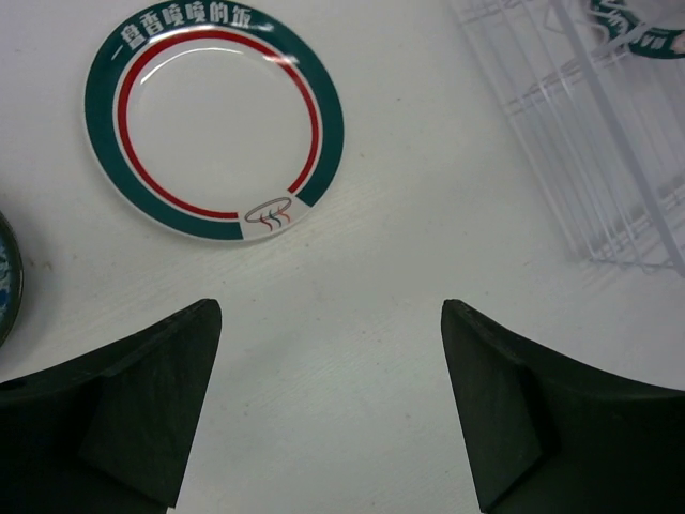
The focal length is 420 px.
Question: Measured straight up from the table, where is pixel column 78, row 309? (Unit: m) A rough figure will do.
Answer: 0.00 metres

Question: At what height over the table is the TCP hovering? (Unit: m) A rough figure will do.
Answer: 0.20 metres

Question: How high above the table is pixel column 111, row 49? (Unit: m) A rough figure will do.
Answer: 0.02 metres

